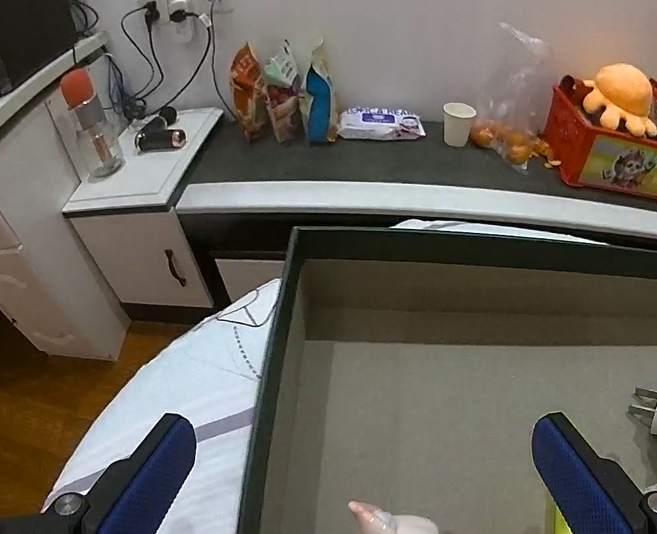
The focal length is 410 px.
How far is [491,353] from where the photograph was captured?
187 millimetres

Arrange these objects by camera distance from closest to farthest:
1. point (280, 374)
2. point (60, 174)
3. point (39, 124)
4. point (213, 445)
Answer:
point (280, 374) < point (213, 445) < point (39, 124) < point (60, 174)

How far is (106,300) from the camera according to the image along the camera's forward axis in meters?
0.998

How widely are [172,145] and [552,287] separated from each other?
887 mm

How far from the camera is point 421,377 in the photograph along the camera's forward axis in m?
0.183

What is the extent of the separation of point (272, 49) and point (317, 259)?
88.2 cm

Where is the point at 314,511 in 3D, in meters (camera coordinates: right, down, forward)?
(-0.007, 0.099, 0.144)

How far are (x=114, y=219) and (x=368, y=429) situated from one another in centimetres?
81.9

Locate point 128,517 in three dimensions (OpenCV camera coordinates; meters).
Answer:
(-0.043, 0.051, 0.066)

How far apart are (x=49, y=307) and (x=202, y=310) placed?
0.414 metres

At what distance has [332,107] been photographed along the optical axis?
861 millimetres

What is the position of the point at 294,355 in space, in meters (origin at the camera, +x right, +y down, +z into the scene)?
(-0.015, 0.038, 0.174)

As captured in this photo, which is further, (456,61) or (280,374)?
(456,61)

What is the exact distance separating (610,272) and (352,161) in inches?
28.84

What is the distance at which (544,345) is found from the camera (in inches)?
7.35

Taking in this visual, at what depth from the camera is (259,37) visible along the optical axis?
2.807ft

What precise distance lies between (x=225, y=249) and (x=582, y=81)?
2.986 feet

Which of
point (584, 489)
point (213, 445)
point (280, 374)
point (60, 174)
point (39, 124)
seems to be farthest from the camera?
point (60, 174)

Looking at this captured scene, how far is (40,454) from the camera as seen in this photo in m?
0.839

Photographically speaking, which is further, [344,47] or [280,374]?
[344,47]

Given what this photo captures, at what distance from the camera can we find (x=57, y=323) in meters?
0.884

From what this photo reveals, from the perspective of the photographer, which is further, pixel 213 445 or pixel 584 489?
pixel 213 445

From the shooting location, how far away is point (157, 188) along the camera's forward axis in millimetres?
787
